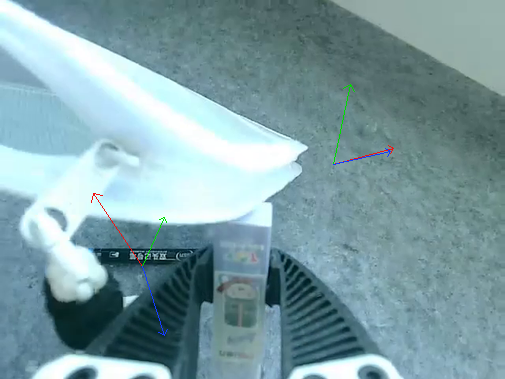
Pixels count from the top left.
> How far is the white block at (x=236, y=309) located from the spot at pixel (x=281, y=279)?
Roughly 0.8 inches.
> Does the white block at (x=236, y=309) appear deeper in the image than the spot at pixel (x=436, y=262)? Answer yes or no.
No.
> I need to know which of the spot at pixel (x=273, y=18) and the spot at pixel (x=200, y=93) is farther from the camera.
The spot at pixel (x=273, y=18).
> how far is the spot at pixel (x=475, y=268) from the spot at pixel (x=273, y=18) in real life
Roughly 12.1 inches.
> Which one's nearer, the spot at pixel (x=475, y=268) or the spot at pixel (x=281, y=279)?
The spot at pixel (x=281, y=279).
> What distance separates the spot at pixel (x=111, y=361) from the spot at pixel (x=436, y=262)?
Roughly 10.1 inches.
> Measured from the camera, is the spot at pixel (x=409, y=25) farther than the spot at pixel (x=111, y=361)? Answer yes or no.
Yes.
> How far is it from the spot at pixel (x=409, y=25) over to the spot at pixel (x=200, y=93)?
Roughly 9.3 inches.
